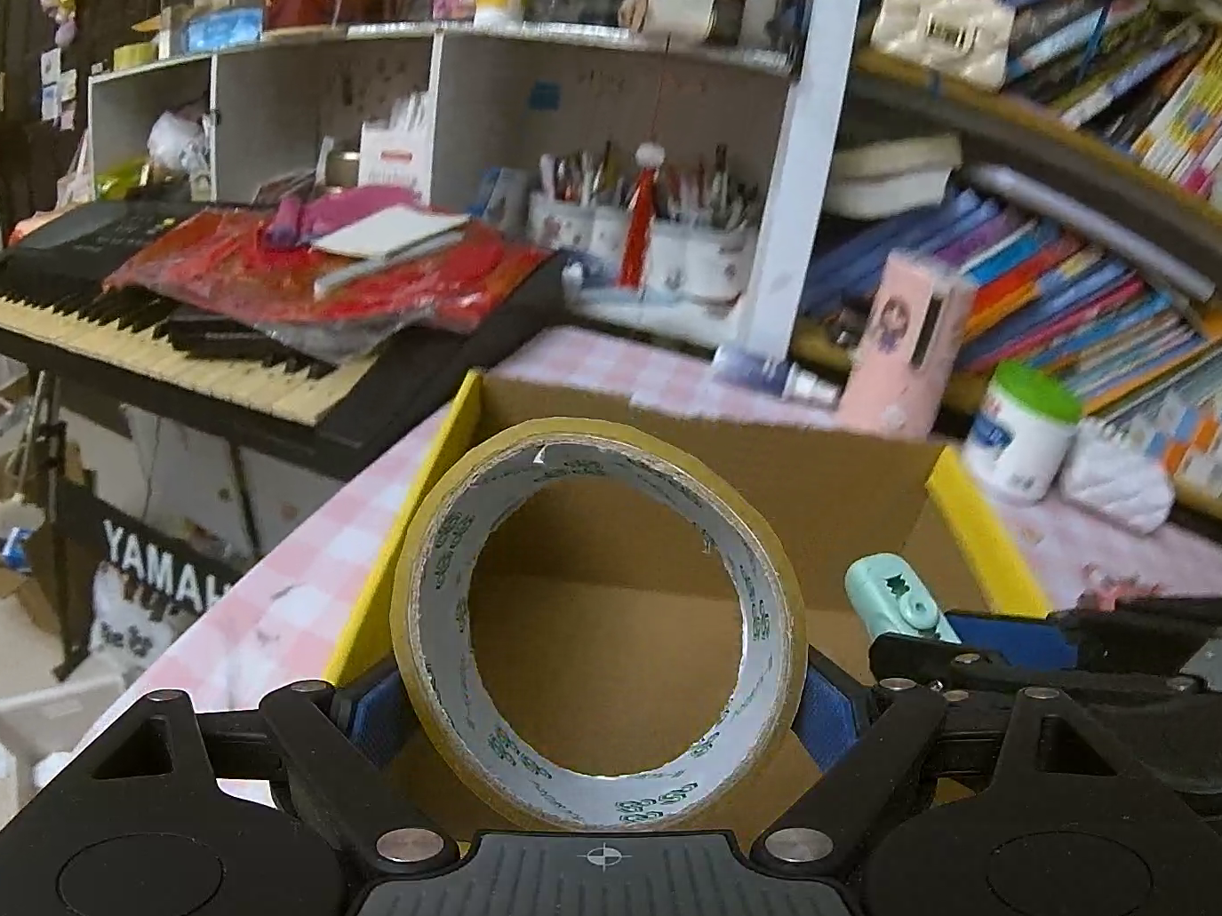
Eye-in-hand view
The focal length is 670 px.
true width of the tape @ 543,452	7.8 cm
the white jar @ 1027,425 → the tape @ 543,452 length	49.1 cm
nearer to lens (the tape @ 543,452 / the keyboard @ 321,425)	The tape
